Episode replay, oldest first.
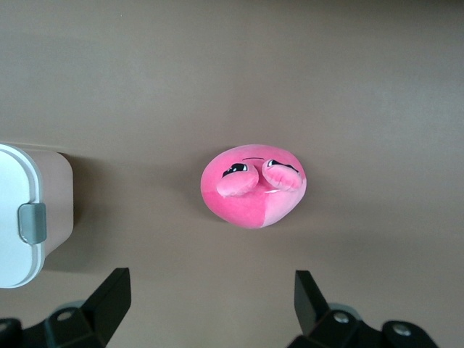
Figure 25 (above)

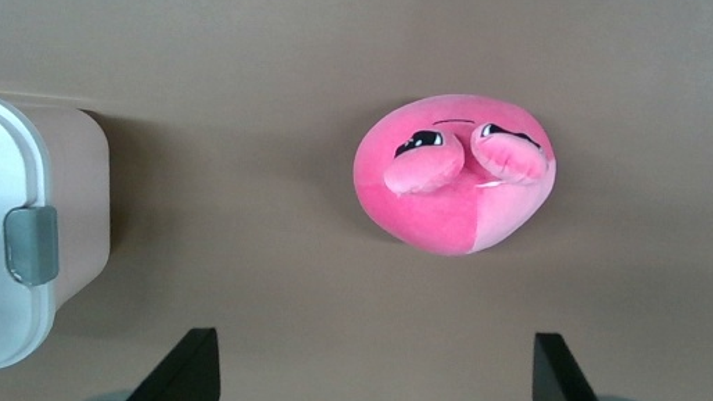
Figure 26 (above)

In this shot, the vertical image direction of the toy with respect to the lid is up.
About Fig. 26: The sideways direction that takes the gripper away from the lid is right.
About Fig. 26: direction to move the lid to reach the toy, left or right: right
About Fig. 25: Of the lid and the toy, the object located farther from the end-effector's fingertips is the lid.
